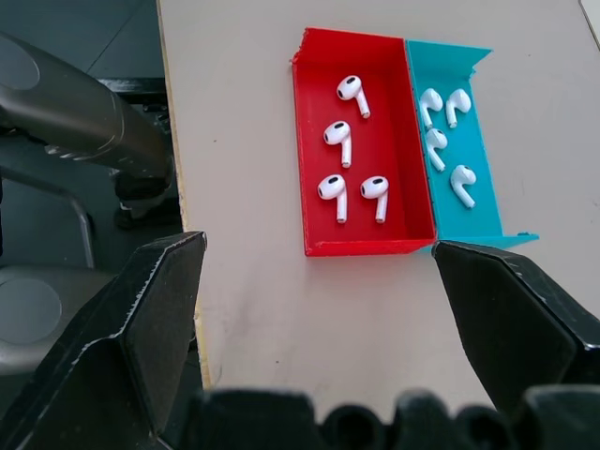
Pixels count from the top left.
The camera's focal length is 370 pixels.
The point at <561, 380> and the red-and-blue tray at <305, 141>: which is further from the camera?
I think the red-and-blue tray at <305, 141>.
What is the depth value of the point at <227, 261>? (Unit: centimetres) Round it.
The camera is 22cm from the point at <227, 261>.
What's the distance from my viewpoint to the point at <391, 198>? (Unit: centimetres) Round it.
25cm, roughly.
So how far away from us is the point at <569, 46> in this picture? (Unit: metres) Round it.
It's 0.34m away.
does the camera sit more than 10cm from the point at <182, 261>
nope
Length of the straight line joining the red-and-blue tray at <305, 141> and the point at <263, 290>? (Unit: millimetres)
That's roughly 106mm.
